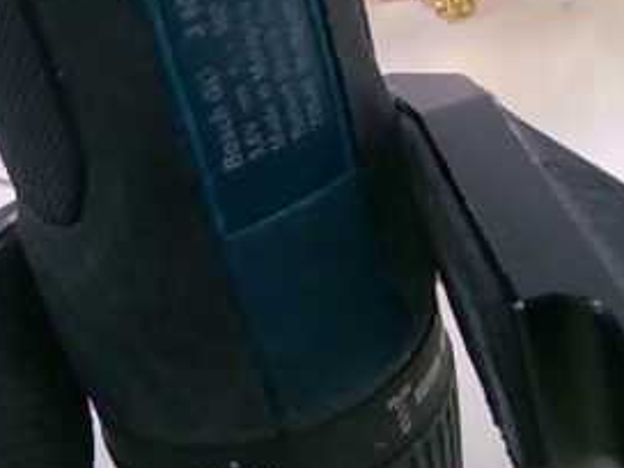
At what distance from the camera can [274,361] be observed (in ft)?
0.251

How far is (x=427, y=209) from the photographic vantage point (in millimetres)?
77

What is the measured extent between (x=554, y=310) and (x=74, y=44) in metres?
0.036

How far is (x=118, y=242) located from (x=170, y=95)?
1.3cm

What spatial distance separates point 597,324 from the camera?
2.43 inches

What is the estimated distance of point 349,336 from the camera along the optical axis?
0.079 m

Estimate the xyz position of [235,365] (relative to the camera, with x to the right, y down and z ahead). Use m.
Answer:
(-0.006, 0.011, 0.076)

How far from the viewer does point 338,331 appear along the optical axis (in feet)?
0.257

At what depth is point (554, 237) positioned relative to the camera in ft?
0.213

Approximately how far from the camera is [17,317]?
0.076 m

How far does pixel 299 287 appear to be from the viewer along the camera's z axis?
7.5 cm

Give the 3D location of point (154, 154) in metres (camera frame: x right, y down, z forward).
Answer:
(-0.011, -0.006, 0.065)

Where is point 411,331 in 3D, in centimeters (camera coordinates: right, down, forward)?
(0.8, 0.8, 8.4)

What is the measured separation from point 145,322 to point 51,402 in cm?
1.3

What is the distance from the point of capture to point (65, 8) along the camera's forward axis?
0.059 metres
